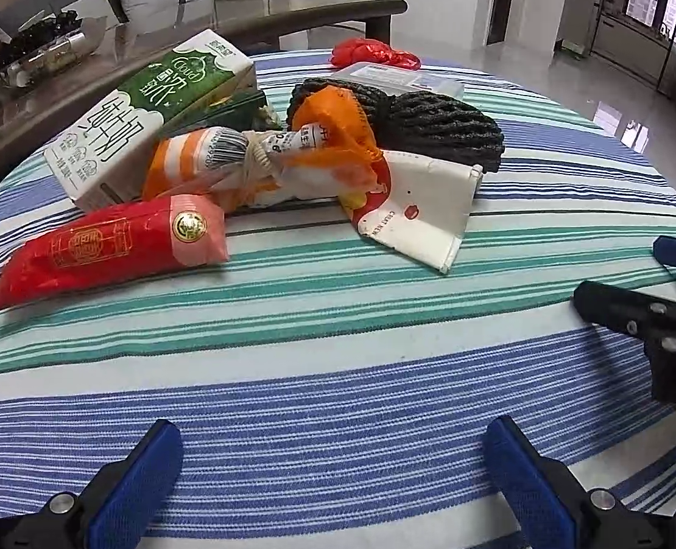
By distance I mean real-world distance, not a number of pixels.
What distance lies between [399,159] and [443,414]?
116 mm

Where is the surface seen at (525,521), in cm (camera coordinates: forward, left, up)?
(7.0, -4.8, -6.1)

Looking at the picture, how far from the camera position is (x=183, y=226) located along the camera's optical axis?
0.143 metres

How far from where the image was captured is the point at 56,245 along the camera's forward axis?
13.0 centimetres

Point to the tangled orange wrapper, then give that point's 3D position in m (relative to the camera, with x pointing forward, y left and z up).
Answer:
(336,128), at (0.146, 0.001, 0.060)

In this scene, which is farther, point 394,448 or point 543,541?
point 394,448

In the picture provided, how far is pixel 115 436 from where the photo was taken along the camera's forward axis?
0.105 meters

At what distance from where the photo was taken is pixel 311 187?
0.535 ft

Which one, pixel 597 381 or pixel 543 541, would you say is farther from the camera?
pixel 597 381

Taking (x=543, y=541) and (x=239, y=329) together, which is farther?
(x=239, y=329)

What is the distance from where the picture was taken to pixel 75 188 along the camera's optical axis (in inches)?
5.84

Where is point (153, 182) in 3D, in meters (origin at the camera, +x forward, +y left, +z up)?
(0.153, 0.084, 0.044)

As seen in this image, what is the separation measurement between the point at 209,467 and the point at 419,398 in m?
0.073

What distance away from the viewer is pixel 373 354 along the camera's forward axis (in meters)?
0.130

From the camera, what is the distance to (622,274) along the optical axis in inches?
6.45

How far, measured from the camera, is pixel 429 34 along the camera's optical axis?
2.118 meters

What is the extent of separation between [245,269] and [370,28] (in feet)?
2.717

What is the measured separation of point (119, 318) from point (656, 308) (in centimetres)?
21.6
